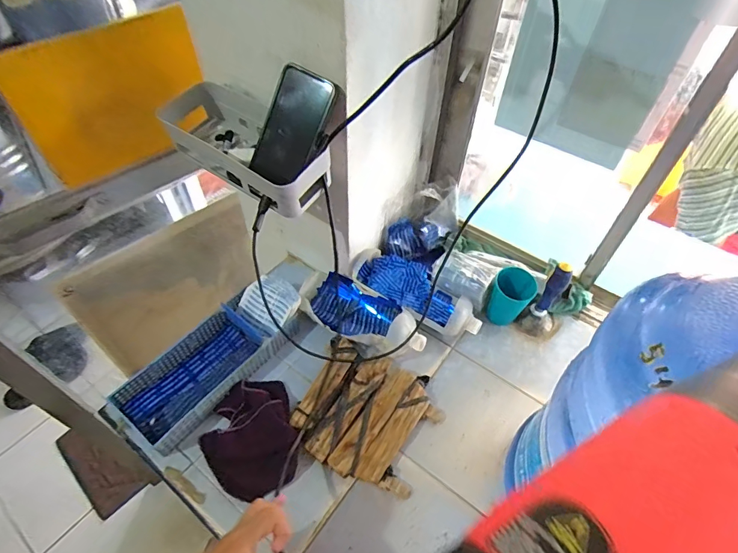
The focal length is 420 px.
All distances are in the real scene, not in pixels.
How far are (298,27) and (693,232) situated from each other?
1.28 m

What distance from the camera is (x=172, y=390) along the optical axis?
2.246 feet

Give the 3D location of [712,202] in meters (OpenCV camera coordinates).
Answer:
(0.973, -0.210, 1.184)

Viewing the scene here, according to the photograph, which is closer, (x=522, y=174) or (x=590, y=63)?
(x=590, y=63)

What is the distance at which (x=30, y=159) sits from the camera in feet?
5.06

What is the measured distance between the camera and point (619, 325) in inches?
13.95

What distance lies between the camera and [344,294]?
0.79 meters

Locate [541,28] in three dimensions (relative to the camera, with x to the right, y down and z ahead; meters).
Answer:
(0.251, -0.360, 0.607)

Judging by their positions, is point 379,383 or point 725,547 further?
point 379,383

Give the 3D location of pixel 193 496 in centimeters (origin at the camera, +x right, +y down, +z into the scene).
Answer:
(-24.7, 31.0, 59.0)

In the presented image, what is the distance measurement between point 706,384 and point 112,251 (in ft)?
3.14

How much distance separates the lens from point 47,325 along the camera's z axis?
6.610 ft

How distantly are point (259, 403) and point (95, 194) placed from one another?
474 millimetres

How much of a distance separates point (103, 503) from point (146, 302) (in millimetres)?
930

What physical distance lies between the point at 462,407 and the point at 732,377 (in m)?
0.47

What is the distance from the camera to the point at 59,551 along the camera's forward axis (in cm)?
144.4

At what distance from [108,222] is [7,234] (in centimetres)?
15.7

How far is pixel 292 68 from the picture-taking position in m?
0.54

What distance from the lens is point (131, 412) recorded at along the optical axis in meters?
0.66

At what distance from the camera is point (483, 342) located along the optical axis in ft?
2.50

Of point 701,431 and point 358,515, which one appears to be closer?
point 701,431

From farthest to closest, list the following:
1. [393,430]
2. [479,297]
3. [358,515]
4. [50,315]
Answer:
1. [50,315]
2. [479,297]
3. [393,430]
4. [358,515]

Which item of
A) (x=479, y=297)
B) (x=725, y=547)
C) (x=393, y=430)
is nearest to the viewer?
(x=725, y=547)
